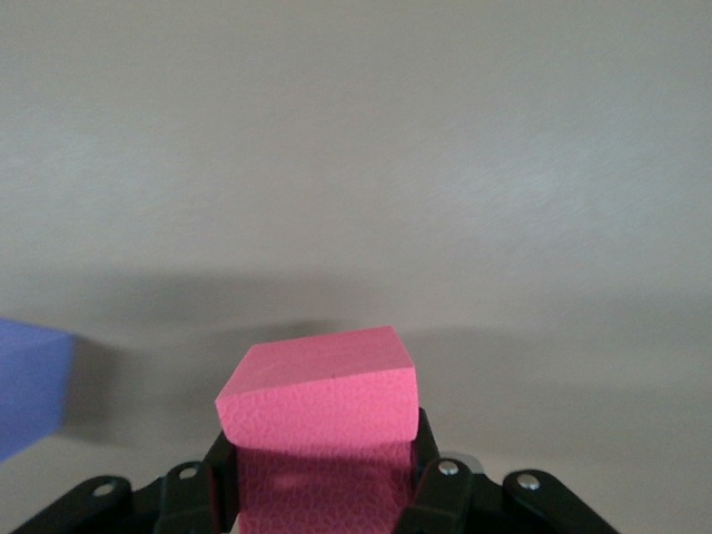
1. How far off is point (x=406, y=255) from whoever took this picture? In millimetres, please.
about 253 millimetres
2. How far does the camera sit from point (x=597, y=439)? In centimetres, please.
about 25.8 centimetres
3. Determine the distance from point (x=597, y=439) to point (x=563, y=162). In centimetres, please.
about 16.7 centimetres
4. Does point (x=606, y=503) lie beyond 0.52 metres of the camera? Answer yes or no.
no
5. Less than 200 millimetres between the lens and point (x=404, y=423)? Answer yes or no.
yes
